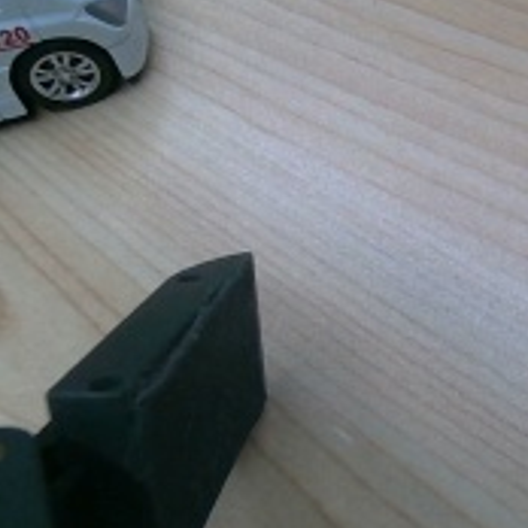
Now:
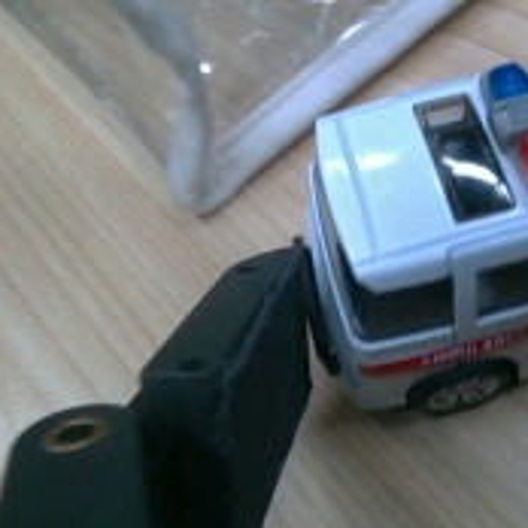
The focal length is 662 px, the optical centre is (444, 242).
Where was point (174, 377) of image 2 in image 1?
on the gripper
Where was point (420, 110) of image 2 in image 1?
out of view
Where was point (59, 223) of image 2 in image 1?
out of view
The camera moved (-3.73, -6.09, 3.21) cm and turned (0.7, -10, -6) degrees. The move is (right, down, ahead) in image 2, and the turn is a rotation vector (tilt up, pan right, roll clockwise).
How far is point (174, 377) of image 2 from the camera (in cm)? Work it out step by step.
In image 1: it moves with the camera, so can't triangulate
Depth ≈ 6.1 cm
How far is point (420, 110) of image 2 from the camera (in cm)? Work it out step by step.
In image 1: out of view, so can't triangulate
Depth ≈ 8.9 cm
